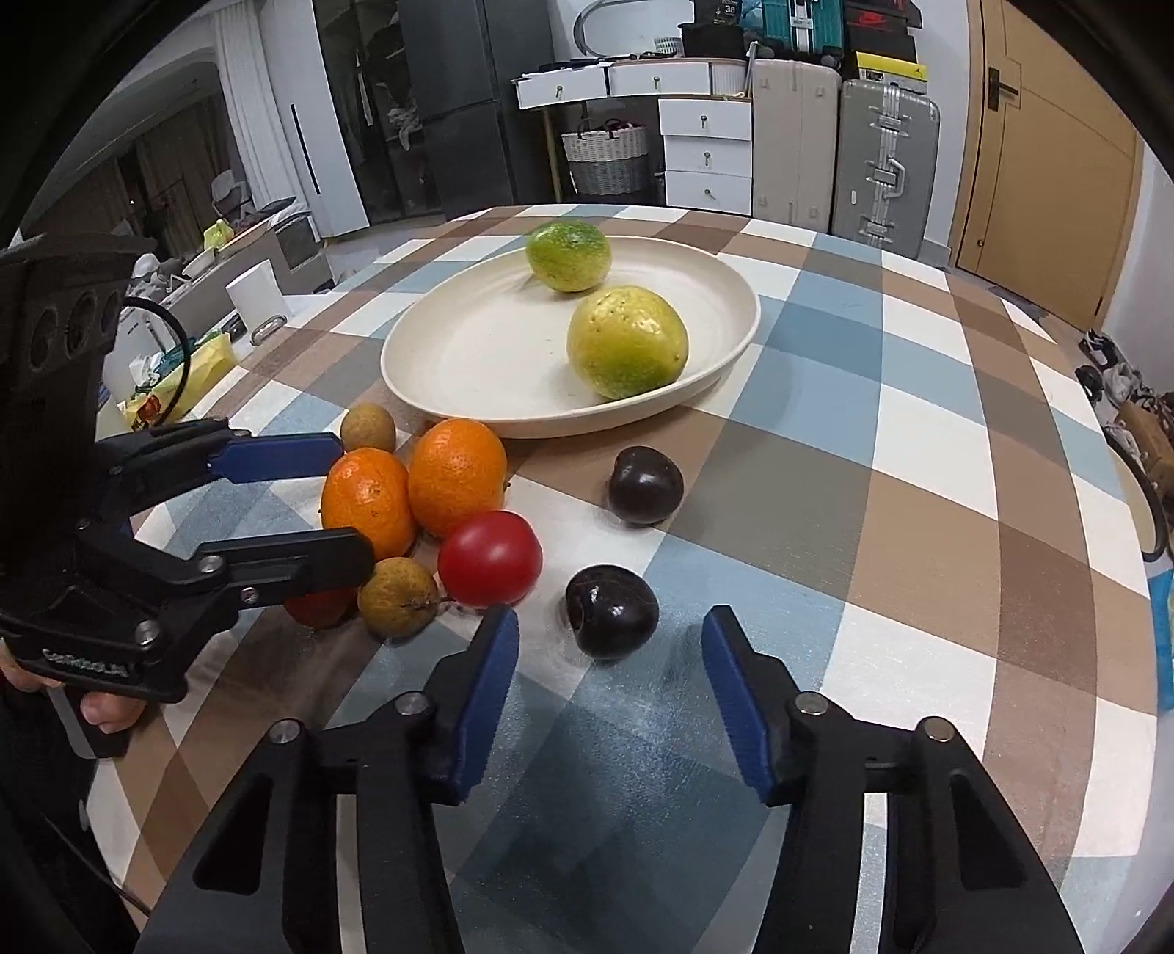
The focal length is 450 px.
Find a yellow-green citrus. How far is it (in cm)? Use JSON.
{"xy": [628, 342], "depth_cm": 17.2}
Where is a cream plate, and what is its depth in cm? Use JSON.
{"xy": [470, 360], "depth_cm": 24.3}
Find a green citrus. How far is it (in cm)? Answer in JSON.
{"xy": [569, 255], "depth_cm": 24.9}
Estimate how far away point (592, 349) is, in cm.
17.7
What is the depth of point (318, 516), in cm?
18.5
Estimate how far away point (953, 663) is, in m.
0.12
